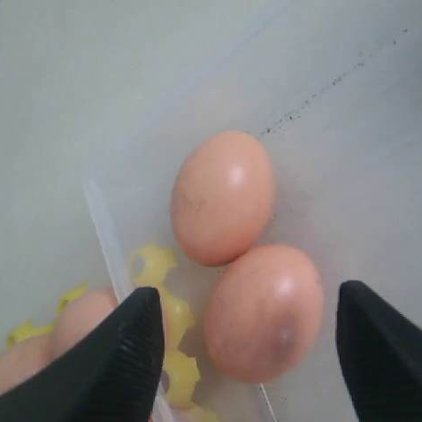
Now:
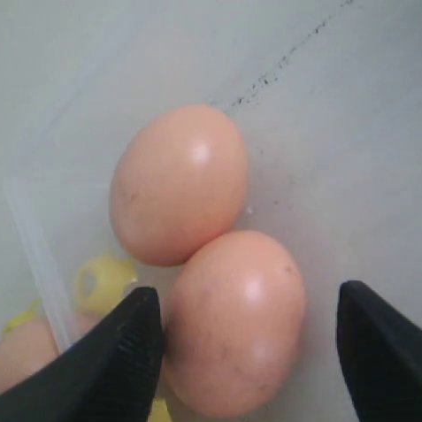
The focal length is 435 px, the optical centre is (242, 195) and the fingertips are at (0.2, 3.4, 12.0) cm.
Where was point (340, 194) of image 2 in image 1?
[345, 208]
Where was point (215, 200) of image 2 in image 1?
[251, 212]
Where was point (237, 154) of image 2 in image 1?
[268, 172]
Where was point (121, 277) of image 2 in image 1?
[164, 264]
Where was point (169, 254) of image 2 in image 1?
[216, 256]
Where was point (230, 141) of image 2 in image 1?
[263, 163]
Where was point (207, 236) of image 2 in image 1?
[245, 242]
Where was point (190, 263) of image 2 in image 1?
[233, 265]
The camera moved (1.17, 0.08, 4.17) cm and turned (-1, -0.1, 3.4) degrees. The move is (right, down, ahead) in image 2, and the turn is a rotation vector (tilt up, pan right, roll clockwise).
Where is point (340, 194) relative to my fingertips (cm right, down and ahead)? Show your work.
Match in image 1: (345, 208)
Lens distortion: small
Without the rotation = (345, 208) rotated by (1, 0.1, -3.4) degrees = (346, 194)
Parallax in x = 346 - 340 = 6 px, too small to triangulate
Depth ≈ 14.4 cm
Right of the camera = (x - centre x) * depth / focal length = (340 - 242) * 14.4 / 435 = 3.2 cm
Down from the camera = (y - centre y) * depth / focal length = (194 - 195) * 14.4 / 435 = 0.0 cm
From the fingertips = (right, down, depth) - fingertips = (3.2, 0.0, 14.4) - (0.2, 3.4, 12.0) = (3.0, -3.4, 2.4) cm
If I closed now, would that point be between the fingertips? no
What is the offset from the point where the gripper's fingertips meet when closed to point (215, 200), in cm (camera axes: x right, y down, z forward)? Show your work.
Match in image 1: (251, 212)
Lens distortion: small
Without the rotation = (251, 212) rotated by (1, 0.1, -3.4) degrees = (253, 204)
Parallax in x = 253 - 215 = 38 px
Pixels from centre = 253 - 242 = 11 px
Depth = (focal length * move right - pixels from centre * move ahead) / parallax = (435 * 1.17 - 11 * 4.17) / 38 = (508.95 - 45.87) / 38 = 463.08 / 38 = 12.2 cm
Right of the camera = (x - centre x) * depth / focal length = (215 - 242) * 12.2 / 435 = -0.8 cm
Down from the camera = (y - centre y) * depth / focal length = (200 - 195) * 12.2 / 435 = 0.1 cm
From the fingertips = (right, down, depth) - fingertips = (-0.8, 0.1, 12.2) - (0.2, 3.4, 12.0) = (-1.0, -3.3, 0.2) cm
If I closed now, would that point be between the fingertips? no
